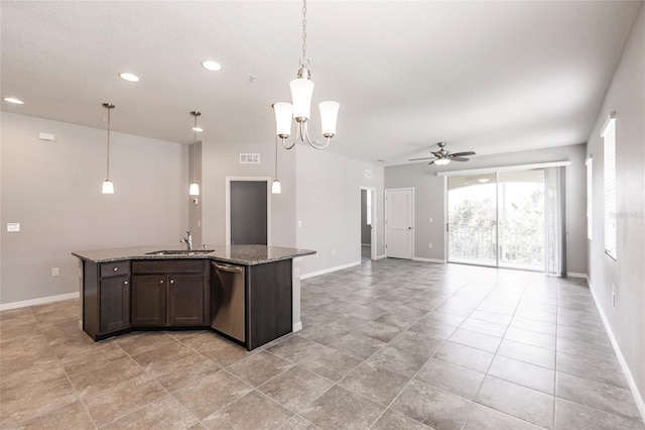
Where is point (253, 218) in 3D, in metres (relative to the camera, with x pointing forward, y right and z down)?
(8.02, -1.84, 0.09)

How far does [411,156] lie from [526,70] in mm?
4498

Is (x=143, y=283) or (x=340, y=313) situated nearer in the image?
(x=143, y=283)

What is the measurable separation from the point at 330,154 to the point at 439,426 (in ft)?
18.6

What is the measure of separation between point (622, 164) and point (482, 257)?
5.40 meters

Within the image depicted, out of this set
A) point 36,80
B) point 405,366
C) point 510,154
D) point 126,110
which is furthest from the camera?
point 510,154

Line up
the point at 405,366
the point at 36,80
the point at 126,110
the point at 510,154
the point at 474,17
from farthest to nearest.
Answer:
the point at 510,154
the point at 126,110
the point at 36,80
the point at 405,366
the point at 474,17

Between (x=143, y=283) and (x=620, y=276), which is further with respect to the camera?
(x=143, y=283)

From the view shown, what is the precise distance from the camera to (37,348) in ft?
10.1

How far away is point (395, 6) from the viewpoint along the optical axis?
208 cm

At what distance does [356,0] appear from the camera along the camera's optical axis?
2012 mm

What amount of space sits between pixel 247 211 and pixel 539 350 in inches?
262

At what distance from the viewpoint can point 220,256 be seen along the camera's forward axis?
3.32 metres

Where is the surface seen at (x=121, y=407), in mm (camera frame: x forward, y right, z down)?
(2133, -1424, 1360)

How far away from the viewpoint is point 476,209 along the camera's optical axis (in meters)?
7.66

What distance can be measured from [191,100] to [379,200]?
20.3ft

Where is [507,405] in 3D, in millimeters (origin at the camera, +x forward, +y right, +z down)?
(2156, 1324, 1360)

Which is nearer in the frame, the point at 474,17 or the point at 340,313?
the point at 474,17

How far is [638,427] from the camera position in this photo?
194cm

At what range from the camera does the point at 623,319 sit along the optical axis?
8.89 feet

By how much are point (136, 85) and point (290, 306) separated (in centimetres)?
301

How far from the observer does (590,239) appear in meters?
5.37

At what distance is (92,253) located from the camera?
3.49 metres
